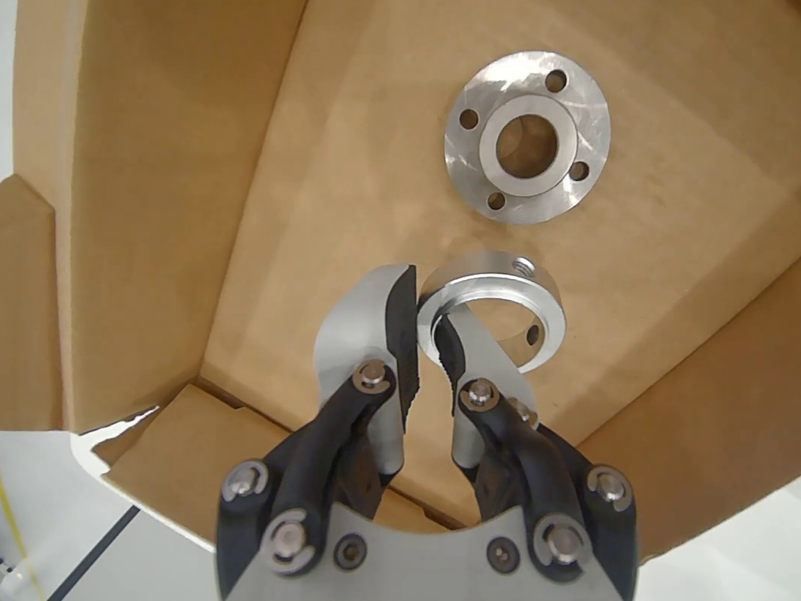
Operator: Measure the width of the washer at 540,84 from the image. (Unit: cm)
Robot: About 5.5 cm.
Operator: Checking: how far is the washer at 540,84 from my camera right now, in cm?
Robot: About 11.3 cm.
